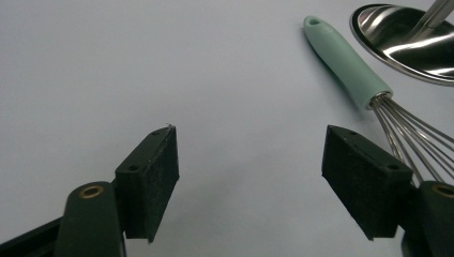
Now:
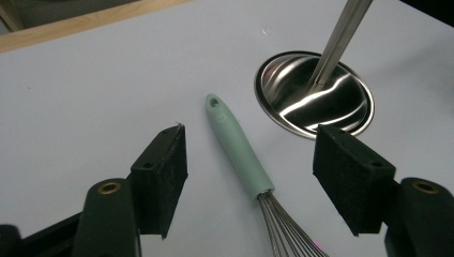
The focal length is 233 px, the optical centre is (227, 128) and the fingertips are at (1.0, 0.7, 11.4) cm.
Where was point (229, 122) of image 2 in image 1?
[333, 34]
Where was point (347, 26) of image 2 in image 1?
out of view
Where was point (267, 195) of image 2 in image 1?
[384, 99]
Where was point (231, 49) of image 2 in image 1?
out of view
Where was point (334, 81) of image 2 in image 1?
[447, 30]
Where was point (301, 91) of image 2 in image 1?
[408, 31]
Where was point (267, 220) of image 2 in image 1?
[385, 128]
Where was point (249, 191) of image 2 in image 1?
[360, 96]
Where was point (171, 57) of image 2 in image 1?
out of view
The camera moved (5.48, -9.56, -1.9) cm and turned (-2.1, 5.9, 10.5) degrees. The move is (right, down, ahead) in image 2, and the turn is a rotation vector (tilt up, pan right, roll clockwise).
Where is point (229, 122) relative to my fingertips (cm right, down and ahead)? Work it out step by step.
Same point in image 1: (333, 34)
Lens distortion: small
Without the rotation = (333, 34) rotated by (2.1, -5.9, -10.5) degrees = (288, 12)
Shift in y = 12 − 122 = -110 px
Pixels from centre = 12 − 128 = -116 px
Depth = (focal length × move down − pixels from centre × move ahead) ÷ shift = (233 × (-9.56) − (-116) × (-1.9)) ÷ (-110) = (-2227.48 − 220.4) ÷ (-110) = -2447.88 ÷ (-110) = 22.3 cm
Right of the camera = (x − centre x) × depth ÷ focal length = (229 − 227) × 22.3 ÷ 233 = 0.2 cm
Down from the camera = (y − centre y) × depth ÷ focal length = (122 − 128) × 22.3 ÷ 233 = -0.6 cm
Offset = (right, down, depth) − fingertips = (0.2, -0.6, 22.3) − (1.0, 0.7, 11.4) = (-0.8, -1.3, 10.9) cm
Would closing now pinch that exact spot? no
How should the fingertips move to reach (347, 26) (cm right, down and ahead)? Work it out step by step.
Same point in image 1: out of view, so can't triangulate
Depth ≈ 21.1 cm
Right of the camera ≈ 11.0 cm
Down from the camera ≈ -9.4 cm
Offset = (right, down, depth) − fingertips = (11.0, -9.4, 21.1) − (1.0, 0.7, 11.4) = (10.0, -10.1, 9.7) cm
Would closing now pinch that exact spot? no
